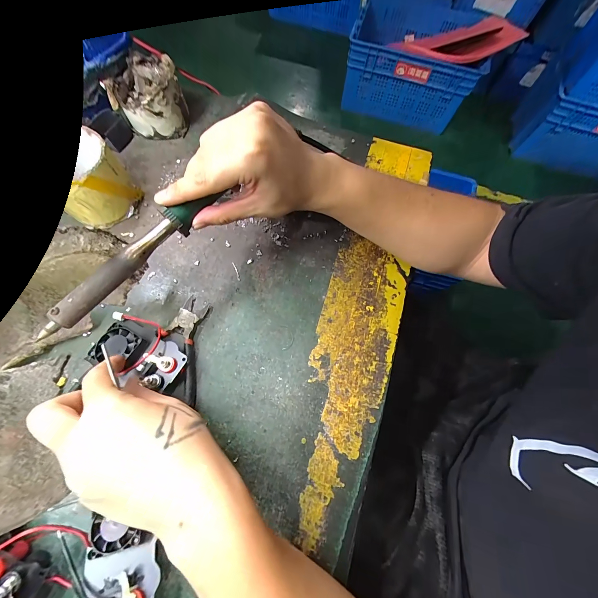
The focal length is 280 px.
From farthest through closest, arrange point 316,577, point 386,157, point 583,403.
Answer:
1. point 386,157
2. point 583,403
3. point 316,577

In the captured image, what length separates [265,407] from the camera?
0.286m

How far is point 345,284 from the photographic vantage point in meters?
0.335

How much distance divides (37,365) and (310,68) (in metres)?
1.648

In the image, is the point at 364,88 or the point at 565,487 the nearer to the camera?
the point at 565,487

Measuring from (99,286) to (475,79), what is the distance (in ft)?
4.901

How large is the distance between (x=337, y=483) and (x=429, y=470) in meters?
0.126

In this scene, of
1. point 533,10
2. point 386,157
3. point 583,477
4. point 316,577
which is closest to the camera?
point 583,477

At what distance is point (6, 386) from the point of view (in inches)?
10.19

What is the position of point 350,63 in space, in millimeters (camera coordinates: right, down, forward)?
(223, -1008, 1199)

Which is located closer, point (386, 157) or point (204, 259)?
point (204, 259)

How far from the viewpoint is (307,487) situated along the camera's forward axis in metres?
0.263

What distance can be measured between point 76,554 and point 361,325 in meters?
0.327

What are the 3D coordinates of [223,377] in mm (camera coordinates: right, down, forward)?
(-79, 82, 293)

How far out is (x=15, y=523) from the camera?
0.627 ft

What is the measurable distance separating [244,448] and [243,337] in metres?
0.109

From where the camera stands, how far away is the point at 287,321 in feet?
1.038

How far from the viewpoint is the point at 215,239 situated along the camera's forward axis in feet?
1.126

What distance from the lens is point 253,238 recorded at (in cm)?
34.8

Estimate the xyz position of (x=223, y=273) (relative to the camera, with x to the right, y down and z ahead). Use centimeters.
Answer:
(-9.0, -3.0, 33.2)

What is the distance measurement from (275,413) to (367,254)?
214 millimetres

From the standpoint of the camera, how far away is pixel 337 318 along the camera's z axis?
0.320 metres

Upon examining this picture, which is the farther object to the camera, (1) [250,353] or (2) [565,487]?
(1) [250,353]
